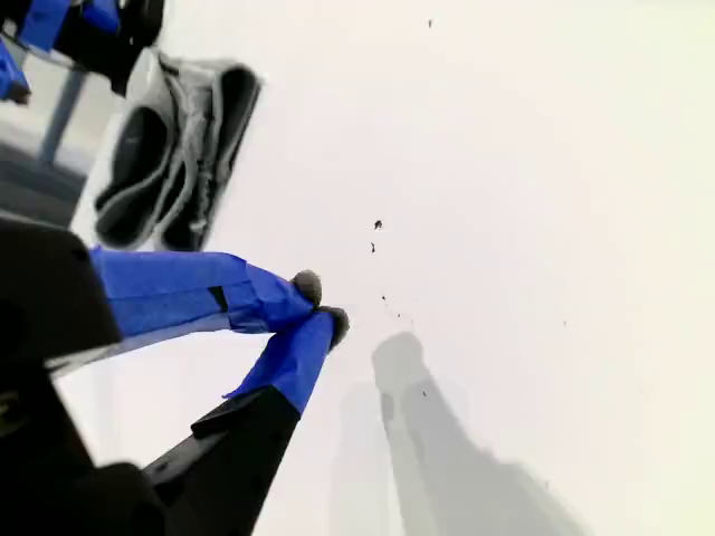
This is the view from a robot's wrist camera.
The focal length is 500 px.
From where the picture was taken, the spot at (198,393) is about 25.1cm away.
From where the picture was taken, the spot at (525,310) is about 12.8cm away.
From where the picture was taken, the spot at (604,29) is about 13.3cm away.
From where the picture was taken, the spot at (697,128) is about 10.9cm away.
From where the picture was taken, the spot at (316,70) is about 25.2cm away.
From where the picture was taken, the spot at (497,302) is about 13.5cm away.
